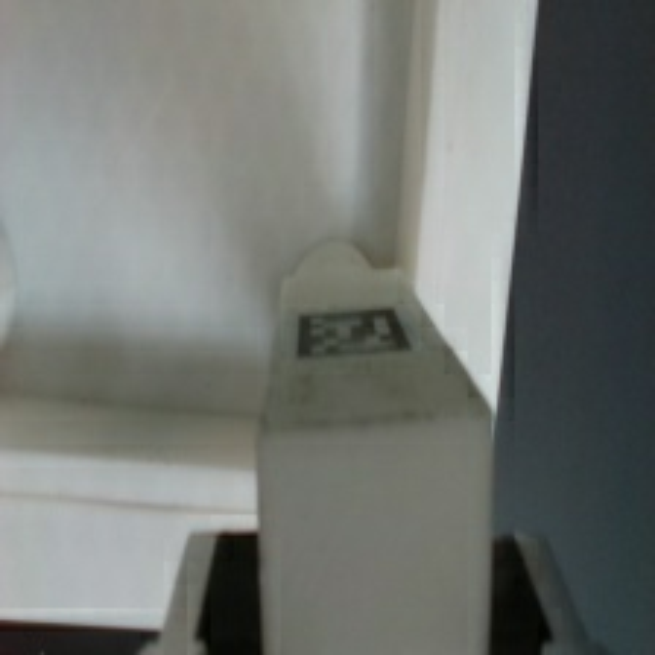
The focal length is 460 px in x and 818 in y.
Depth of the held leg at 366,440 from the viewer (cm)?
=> 5.9 cm
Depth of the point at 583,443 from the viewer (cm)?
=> 17.0 cm
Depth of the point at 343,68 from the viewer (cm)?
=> 14.3 cm
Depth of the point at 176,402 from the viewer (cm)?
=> 15.0 cm
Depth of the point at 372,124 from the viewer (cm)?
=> 14.6 cm
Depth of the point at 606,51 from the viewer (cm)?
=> 15.4 cm
